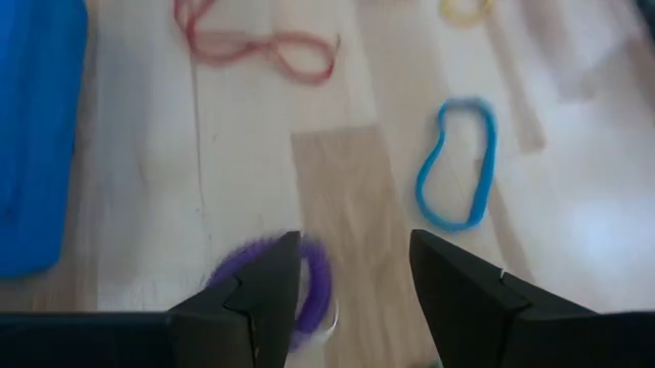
The z-distance from the camera to the point at <578, 189> is 17.0 cm.
The depth at the point at <187, 149> is 15.3 cm.
Seen from the camera, the point at <422, 85> lies at a depth of 17.7 cm.
The Euclidean distance from the point at <578, 189> to the point at <339, 140> measures 12.7 cm.
